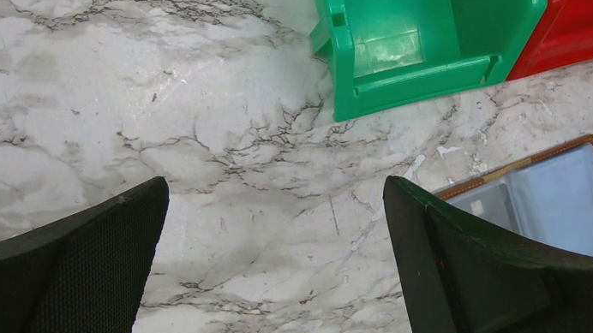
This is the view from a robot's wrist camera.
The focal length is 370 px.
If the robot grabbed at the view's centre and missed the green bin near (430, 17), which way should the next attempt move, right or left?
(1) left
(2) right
(2)
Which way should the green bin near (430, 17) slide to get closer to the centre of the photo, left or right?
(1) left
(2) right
(1)
